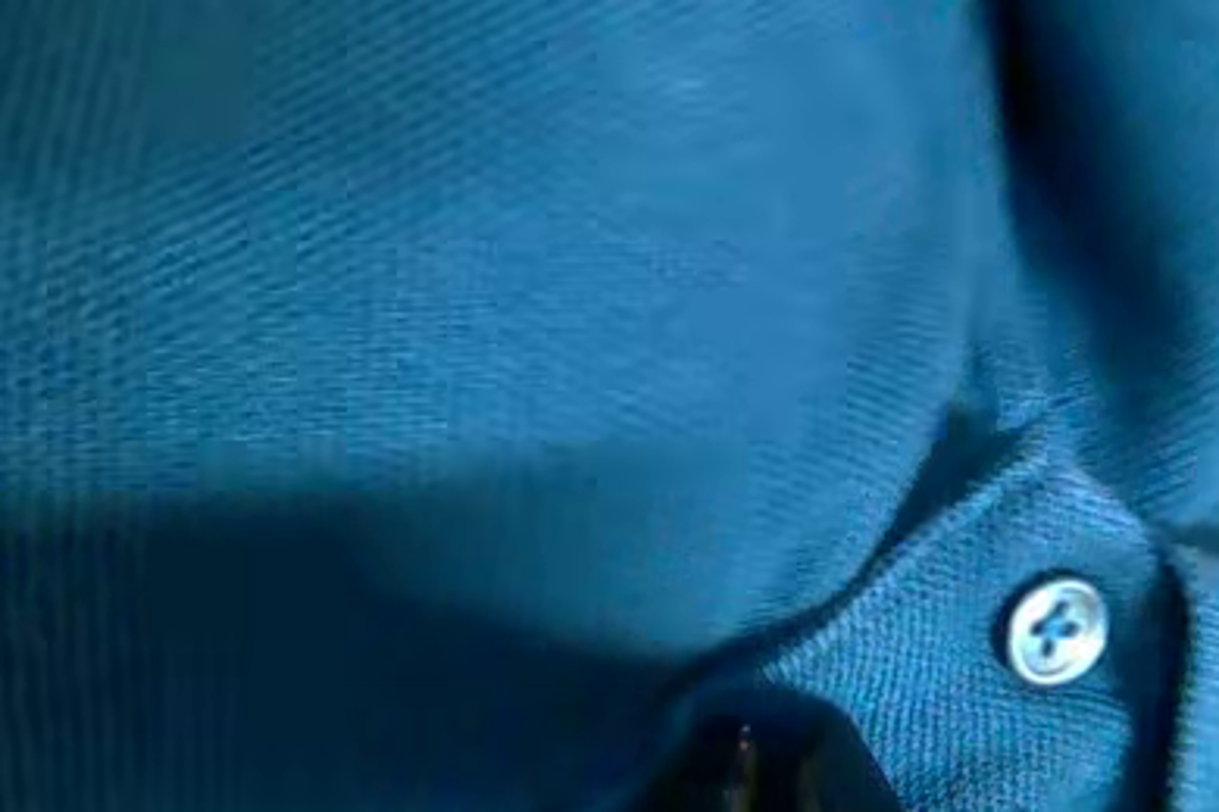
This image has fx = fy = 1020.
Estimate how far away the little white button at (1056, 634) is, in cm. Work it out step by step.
True size ≈ 1.1 cm
Edge pixels: (1056, 579), (1056, 685)
Size in the image = 685 - 579 = 106 px
Distance = focal length * true size / size in the image = 1020 * 1.1 / 106 = 10.6 cm
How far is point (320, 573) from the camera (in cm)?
7.6
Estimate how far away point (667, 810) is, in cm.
7.3
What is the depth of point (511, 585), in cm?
8.4
